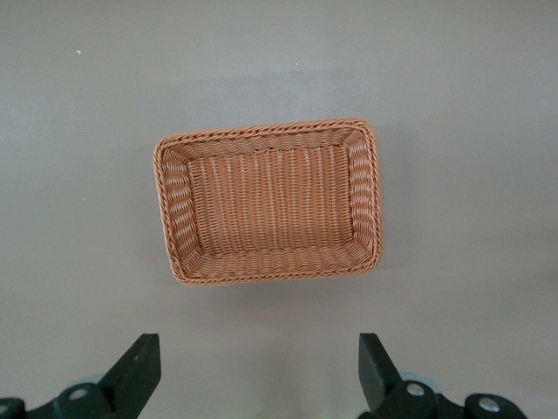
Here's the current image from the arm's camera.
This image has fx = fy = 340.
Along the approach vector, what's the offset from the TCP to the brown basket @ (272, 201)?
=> 42 cm.
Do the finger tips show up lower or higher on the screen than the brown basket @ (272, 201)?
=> Lower.
